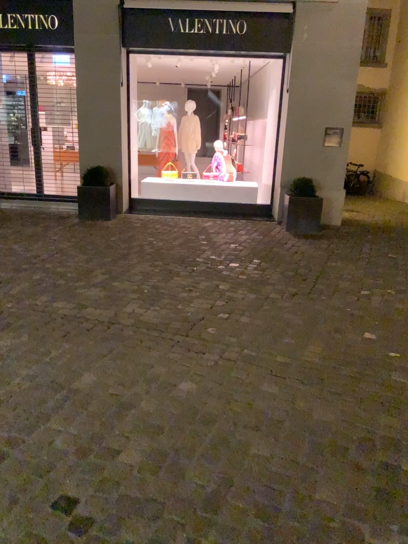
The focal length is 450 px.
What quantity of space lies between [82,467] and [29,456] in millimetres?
247

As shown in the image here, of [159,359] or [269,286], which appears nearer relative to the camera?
[159,359]

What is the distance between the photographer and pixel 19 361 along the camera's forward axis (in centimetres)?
272

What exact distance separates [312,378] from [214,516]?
48.2 inches

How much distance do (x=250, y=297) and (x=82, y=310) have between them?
56.5 inches

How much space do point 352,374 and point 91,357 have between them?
1.62 meters

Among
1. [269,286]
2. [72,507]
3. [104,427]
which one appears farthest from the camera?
[269,286]

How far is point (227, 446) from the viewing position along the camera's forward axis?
2055 mm

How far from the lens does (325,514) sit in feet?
5.56

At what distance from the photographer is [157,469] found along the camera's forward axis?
1884 millimetres

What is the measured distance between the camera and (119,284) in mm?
4188

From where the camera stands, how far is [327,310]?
147 inches

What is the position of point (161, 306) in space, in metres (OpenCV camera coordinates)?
(-0.34, 0.33, 3.73)

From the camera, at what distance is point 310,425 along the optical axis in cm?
225

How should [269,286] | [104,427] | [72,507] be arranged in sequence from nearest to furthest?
[72,507], [104,427], [269,286]

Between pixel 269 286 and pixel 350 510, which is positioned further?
pixel 269 286

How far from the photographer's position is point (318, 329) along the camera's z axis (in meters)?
3.38

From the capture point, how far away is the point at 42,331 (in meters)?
3.16

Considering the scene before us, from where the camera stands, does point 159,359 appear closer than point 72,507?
No

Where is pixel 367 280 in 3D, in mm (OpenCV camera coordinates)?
(1623, 143, 4445)

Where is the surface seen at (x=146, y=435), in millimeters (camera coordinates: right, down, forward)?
(-263, 790, 2098)

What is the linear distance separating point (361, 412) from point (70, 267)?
10.6ft

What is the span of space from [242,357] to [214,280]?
1523mm
